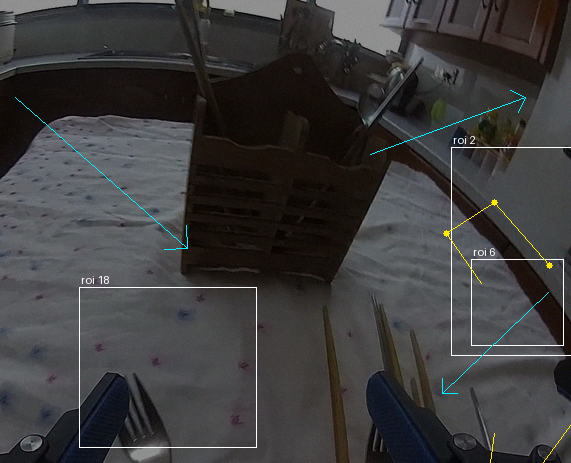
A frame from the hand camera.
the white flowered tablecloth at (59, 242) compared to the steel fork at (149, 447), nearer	steel fork
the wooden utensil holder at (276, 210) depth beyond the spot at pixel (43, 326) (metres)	0.075
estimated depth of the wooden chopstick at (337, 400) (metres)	0.199
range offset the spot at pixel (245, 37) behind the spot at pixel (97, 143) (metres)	1.127
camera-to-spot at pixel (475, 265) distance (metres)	0.439
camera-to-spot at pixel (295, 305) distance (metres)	0.263
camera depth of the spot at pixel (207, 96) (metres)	0.226
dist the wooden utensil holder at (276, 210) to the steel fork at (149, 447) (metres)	0.184
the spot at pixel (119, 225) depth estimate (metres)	0.281
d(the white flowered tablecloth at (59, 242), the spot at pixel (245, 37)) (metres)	1.701
